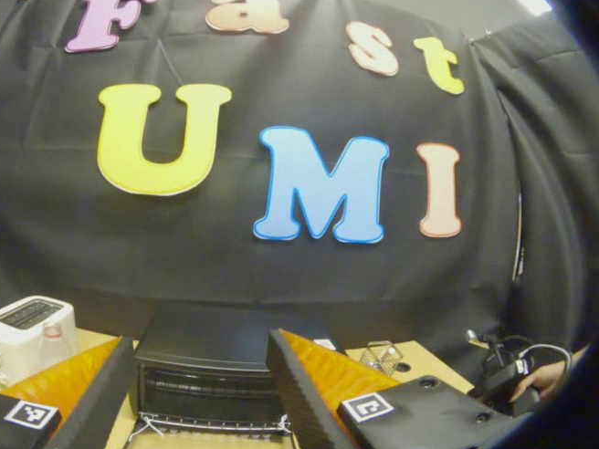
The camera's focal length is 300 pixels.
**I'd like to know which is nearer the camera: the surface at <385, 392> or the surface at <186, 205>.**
The surface at <385, 392>.

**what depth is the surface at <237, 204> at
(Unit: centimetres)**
67.1 cm.

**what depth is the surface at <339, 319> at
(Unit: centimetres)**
75.2 cm.

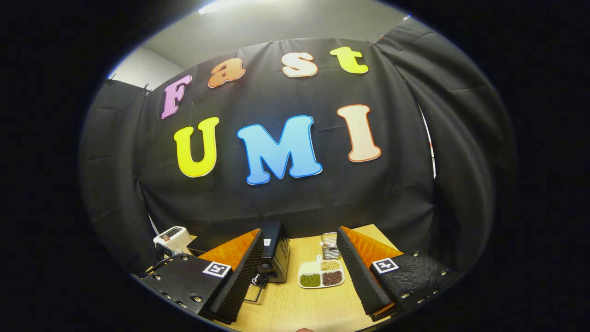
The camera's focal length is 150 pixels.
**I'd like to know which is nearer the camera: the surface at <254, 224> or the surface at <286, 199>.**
The surface at <254, 224>.

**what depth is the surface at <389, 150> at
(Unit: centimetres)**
59.7 cm.

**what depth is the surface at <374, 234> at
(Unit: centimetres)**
56.8 cm.

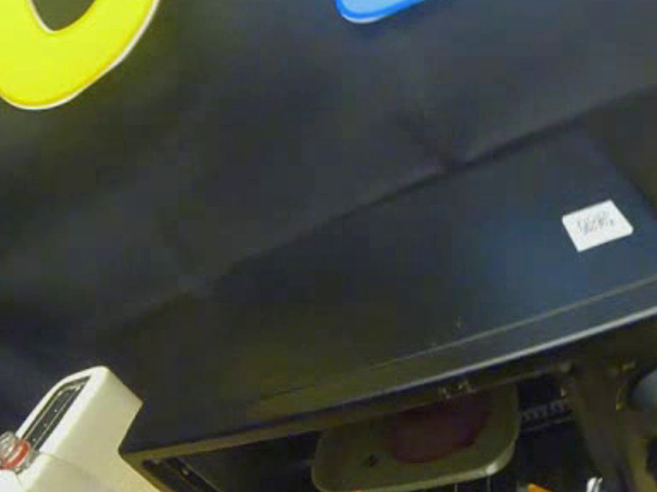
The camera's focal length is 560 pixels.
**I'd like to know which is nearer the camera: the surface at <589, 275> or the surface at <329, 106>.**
The surface at <589, 275>.

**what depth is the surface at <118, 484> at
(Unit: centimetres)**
45.7 cm.

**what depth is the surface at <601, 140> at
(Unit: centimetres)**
44.8 cm.

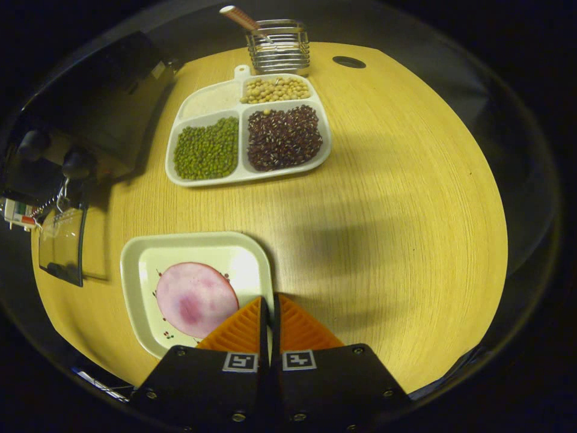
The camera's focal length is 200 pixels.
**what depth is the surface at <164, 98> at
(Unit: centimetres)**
19.9 cm.

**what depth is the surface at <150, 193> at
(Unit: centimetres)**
16.4 cm.

